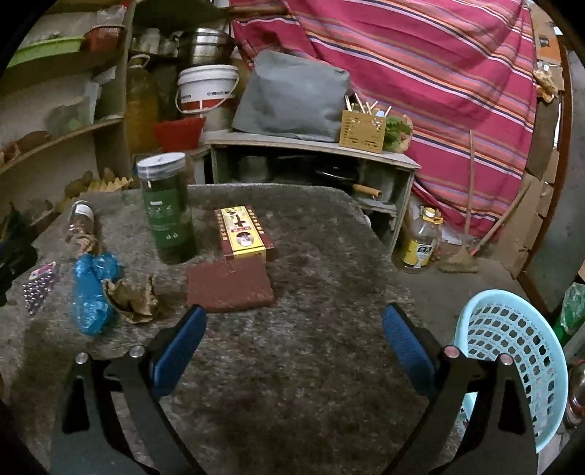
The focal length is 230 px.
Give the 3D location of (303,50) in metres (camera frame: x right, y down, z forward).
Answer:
(0.047, -0.898, 0.787)

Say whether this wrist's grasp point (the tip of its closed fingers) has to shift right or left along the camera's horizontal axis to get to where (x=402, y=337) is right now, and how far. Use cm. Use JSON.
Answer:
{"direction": "right", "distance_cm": 4.8}

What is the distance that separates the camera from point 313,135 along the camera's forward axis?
76.6cm

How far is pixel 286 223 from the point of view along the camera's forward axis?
1.133 ft

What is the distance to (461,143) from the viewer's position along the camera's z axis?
35.80 inches

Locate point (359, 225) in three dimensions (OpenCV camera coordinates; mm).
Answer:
(107, -24, 351)

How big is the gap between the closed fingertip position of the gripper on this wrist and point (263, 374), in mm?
74

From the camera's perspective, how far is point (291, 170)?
37.18 inches

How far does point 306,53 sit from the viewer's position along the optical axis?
79.5 cm

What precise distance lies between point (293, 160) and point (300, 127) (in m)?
0.178

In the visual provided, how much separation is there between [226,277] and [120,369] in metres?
0.174

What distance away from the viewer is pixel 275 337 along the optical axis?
18.2cm

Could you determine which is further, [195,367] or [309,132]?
[309,132]

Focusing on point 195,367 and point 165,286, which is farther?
point 165,286

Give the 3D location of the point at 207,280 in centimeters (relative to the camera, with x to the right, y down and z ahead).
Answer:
(-8.9, 4.2, 21.9)

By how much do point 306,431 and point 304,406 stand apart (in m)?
0.021

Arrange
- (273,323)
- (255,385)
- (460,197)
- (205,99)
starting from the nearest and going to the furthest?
(255,385) → (273,323) → (205,99) → (460,197)

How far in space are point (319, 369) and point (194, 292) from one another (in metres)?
0.138

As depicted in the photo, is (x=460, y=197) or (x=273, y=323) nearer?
(x=273, y=323)

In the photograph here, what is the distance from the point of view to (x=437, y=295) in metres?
0.905

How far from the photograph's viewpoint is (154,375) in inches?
2.25

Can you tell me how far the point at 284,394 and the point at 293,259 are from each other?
163 millimetres

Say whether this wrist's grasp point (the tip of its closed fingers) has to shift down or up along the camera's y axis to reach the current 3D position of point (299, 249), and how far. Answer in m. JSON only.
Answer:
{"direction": "up", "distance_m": 0.024}

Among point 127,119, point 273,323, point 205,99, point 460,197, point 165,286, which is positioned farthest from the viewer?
point 460,197

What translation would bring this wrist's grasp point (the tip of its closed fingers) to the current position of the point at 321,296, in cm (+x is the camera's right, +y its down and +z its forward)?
(2.8, 2.2, 9.6)

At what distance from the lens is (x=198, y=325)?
9.5 cm

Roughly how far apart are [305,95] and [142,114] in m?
0.719
